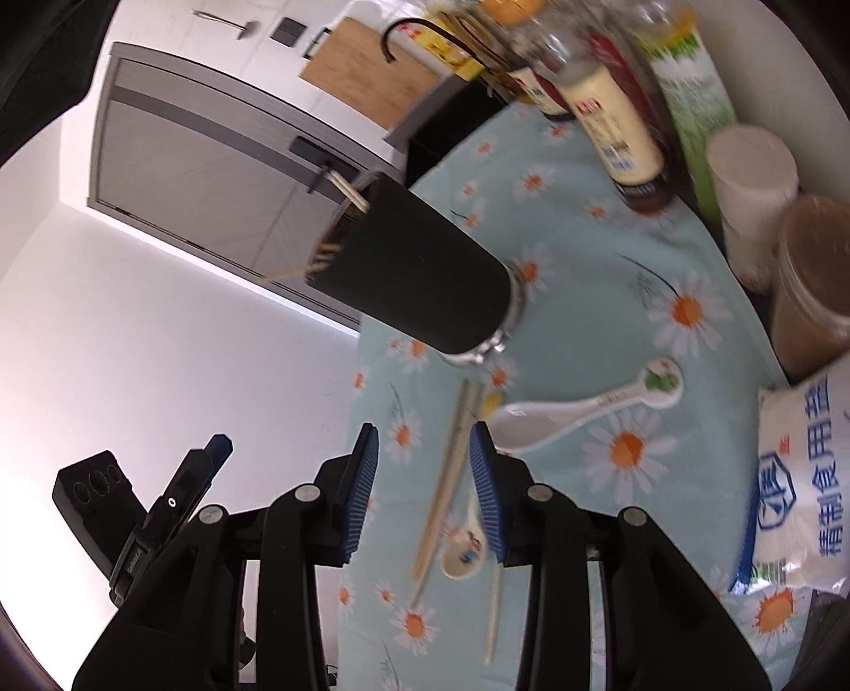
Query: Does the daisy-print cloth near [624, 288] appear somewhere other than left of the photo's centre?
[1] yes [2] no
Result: [1] yes
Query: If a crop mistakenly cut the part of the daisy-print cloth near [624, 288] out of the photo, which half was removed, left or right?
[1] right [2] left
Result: [1] right
